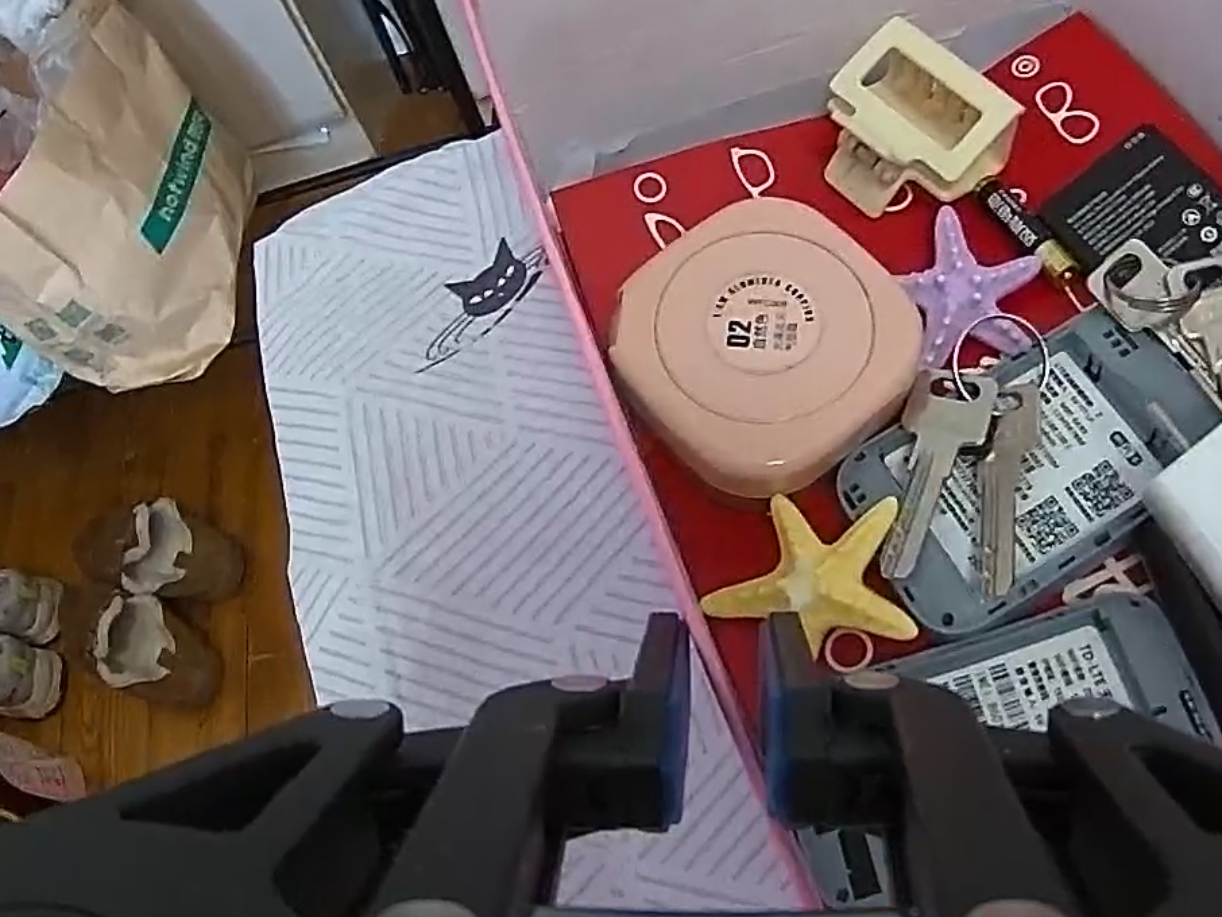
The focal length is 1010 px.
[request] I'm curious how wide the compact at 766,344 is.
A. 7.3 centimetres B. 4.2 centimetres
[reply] A
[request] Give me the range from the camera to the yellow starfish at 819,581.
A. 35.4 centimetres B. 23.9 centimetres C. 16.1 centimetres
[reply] B
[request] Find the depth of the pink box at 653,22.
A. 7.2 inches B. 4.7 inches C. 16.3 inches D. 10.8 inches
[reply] D
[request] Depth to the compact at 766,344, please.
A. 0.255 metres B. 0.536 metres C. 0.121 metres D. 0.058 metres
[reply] A
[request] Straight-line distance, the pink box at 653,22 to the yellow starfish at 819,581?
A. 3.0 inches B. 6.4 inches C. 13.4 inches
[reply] B
